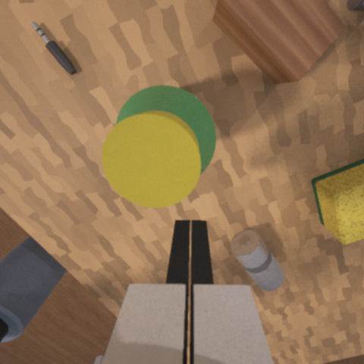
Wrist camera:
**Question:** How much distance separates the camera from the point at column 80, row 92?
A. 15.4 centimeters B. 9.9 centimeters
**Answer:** A

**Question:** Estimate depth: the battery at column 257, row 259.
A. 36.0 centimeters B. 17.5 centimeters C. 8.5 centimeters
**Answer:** B

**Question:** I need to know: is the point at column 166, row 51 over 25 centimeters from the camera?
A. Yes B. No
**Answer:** B

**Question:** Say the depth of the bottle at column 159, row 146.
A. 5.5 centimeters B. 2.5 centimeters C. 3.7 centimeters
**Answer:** A

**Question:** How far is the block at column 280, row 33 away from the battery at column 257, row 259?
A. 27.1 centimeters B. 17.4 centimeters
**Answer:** B

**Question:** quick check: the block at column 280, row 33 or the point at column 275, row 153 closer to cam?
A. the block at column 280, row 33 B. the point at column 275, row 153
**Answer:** A

